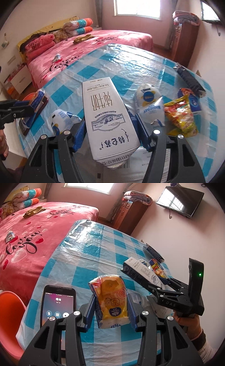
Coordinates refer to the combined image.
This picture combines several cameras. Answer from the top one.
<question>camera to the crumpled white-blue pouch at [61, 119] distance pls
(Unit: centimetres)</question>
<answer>12.5 centimetres or so.</answer>
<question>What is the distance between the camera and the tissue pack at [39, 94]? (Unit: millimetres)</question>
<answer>105 millimetres, roughly.</answer>
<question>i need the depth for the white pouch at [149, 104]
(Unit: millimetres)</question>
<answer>It's roughly 154 millimetres from the lens.</answer>
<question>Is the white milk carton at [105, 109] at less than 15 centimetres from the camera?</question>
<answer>Yes.</answer>
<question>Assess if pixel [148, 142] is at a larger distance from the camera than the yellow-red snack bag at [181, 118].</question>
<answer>No.</answer>
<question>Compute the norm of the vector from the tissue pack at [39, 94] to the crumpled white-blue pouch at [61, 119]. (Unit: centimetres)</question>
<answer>Close to 5.9 centimetres.</answer>
